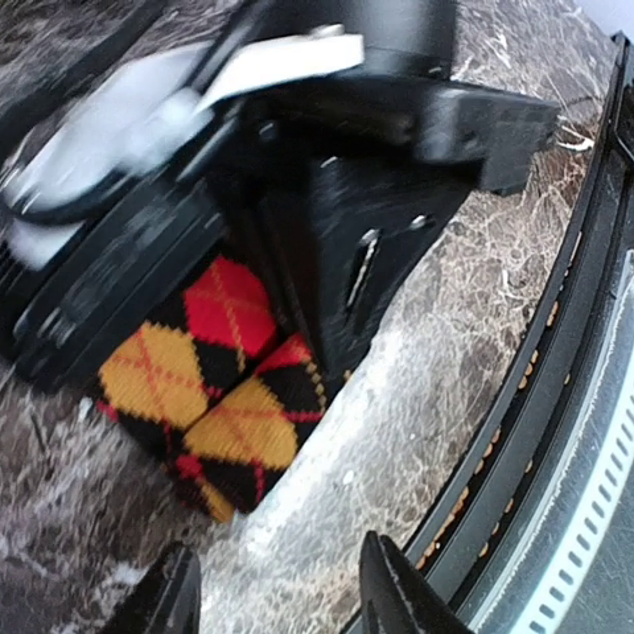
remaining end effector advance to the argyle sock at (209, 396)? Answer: 6.4 centimetres
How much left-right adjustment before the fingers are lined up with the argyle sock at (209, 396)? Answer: 2.2 centimetres left
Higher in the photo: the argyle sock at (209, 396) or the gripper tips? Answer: the argyle sock at (209, 396)
